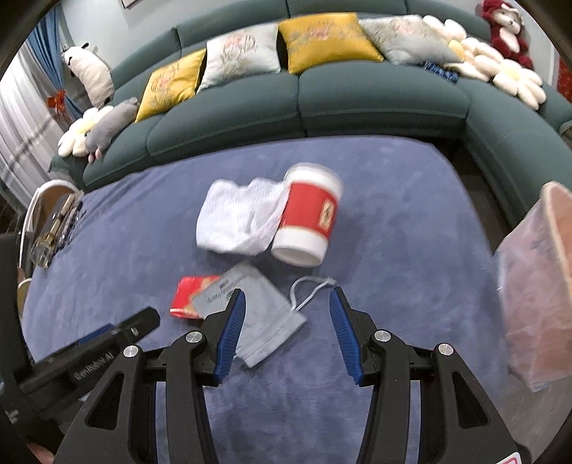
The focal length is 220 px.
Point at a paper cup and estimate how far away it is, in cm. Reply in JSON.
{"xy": [309, 216], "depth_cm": 19.7}
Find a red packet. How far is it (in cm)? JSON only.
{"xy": [190, 296], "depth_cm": 21.7}
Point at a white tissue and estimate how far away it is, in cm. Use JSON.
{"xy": [240, 218], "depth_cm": 25.2}
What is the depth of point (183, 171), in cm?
38.8
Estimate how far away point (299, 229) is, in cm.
19.4
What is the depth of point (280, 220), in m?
0.204
